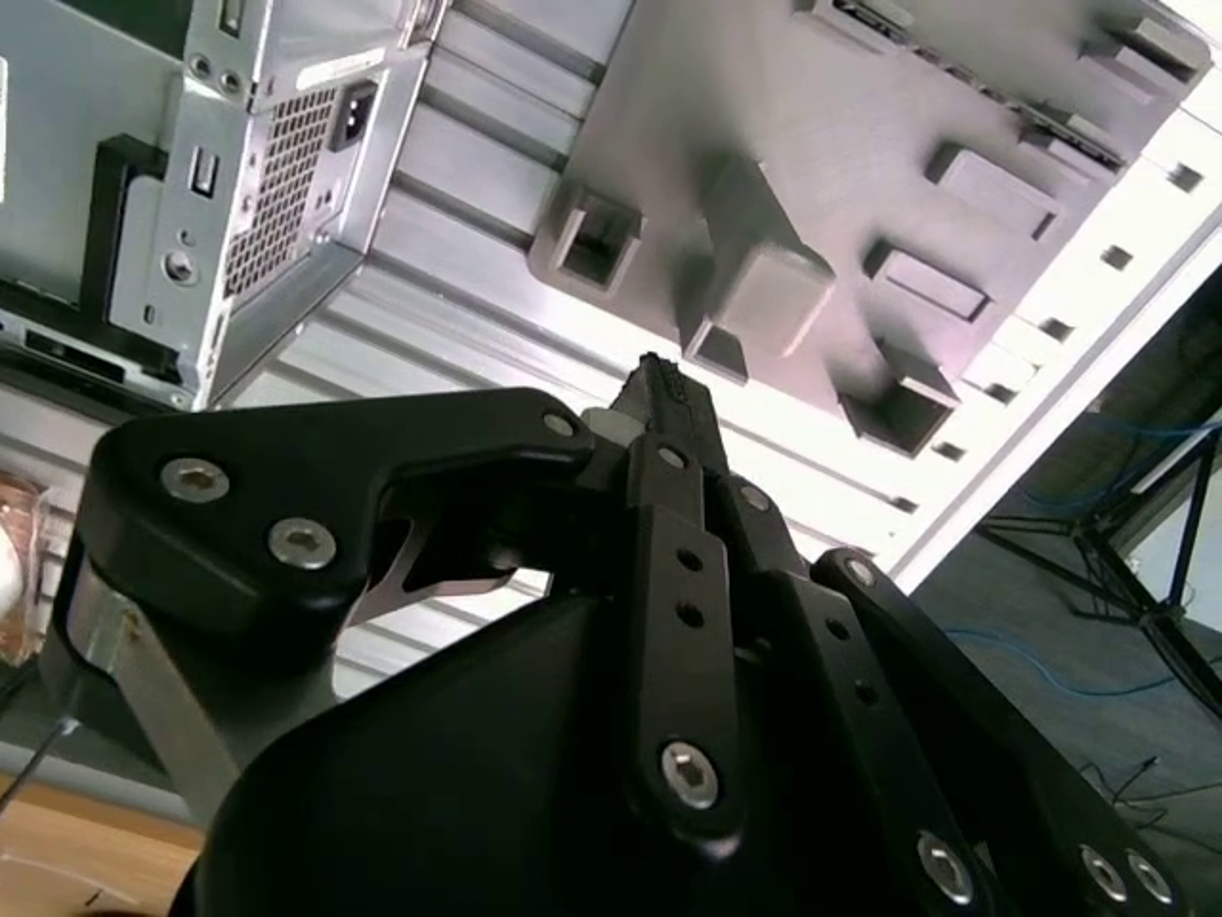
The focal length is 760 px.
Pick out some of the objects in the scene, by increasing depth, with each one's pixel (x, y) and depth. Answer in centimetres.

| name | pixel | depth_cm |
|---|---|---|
| metal computer case | [184, 184] | 17.9 |
| black metal stand | [1119, 587] | 117.5 |

